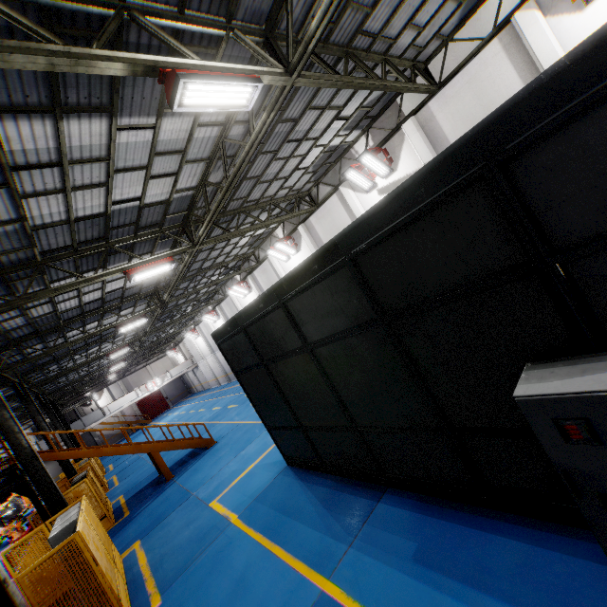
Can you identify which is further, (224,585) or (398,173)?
(398,173)

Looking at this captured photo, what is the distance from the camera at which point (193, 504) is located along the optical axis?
33.4 ft

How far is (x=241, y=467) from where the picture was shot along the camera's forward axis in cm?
1085

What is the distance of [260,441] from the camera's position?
12227mm

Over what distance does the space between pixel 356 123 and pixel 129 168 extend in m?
9.05

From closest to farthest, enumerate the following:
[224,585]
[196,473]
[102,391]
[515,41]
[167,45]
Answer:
[167,45], [224,585], [515,41], [196,473], [102,391]

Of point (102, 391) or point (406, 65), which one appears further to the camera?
point (102, 391)

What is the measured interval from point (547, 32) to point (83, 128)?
12.2 metres

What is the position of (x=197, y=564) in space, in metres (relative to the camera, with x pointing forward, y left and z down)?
(6.96, 2.42, 5.99)

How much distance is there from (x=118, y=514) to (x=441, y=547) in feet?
49.2

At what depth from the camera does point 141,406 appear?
159 feet

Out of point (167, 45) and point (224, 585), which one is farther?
point (224, 585)

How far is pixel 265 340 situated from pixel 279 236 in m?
14.2

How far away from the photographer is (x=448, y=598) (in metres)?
3.65

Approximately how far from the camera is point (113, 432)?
45.4m

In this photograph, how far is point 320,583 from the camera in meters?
4.79

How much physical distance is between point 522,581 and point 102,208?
1137 cm

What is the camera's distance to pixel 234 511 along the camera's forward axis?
27.0ft

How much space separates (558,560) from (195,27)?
9208mm

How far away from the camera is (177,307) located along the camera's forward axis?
26094mm

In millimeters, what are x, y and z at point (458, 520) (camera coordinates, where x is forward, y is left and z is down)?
(4508, -2303, 3219)

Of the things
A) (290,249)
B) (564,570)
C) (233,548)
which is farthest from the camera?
(290,249)

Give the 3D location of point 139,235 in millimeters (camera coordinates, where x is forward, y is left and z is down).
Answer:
(11133, 6001, -2487)
